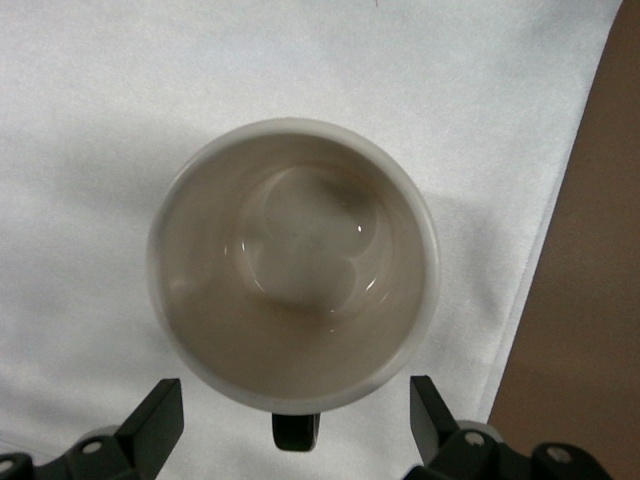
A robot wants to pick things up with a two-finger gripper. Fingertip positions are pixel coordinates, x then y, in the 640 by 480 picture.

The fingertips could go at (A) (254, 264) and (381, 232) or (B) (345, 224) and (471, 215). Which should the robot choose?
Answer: B

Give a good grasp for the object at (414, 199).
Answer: [[137, 294], [258, 275]]

